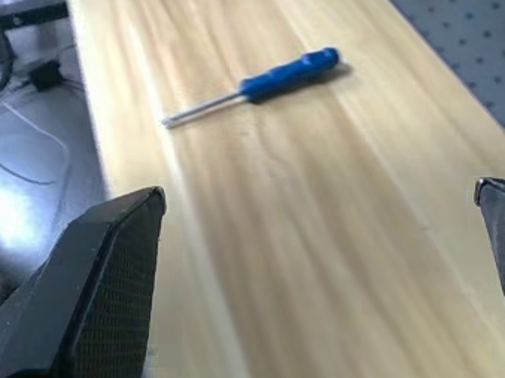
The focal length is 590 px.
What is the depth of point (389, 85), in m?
0.48
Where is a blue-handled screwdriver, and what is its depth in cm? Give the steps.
Pixel: (258, 87)
Edges: (164, 126), (338, 55)
Apparent span = sqrt((338 - 164)^2 + (126 - 55)^2) = 188 px
Real span: about 15.1 cm
Depth = focal length * real span / apparent span = 590 * 15.1 / 188 = 47.4 cm
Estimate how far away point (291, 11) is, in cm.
55.8
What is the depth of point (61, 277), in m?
0.07
